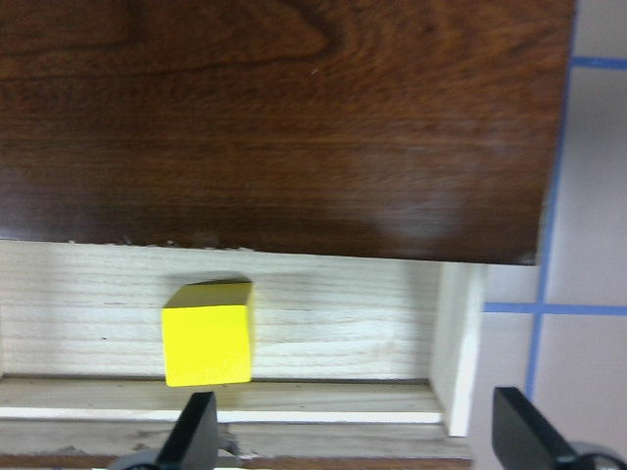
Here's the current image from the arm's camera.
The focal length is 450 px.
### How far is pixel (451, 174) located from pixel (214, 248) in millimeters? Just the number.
125

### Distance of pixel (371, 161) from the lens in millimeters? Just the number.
227

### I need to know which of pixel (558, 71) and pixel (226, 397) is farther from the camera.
pixel (226, 397)

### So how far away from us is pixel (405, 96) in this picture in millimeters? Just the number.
224

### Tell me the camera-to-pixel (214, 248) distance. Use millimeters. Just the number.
227

